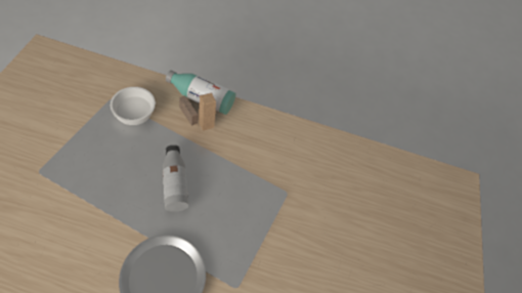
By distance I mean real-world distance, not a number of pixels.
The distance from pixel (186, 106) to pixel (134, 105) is 0.125 m.
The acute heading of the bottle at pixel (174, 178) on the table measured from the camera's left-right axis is 80 deg.
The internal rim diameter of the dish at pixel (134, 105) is 0.089 m.
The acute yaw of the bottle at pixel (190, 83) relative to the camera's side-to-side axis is 24 deg.
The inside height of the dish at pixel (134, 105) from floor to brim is 0.023 m.
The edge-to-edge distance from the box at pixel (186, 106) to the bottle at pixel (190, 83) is 0.009 m.
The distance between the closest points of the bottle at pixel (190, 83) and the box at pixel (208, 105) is 0.016 m.
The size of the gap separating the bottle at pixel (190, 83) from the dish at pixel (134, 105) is 0.053 m.
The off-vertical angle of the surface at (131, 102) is 89 deg.
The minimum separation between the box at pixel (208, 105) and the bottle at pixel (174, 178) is 0.078 m.
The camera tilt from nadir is 33 deg.
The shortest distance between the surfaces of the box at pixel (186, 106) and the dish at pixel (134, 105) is 0.054 m.
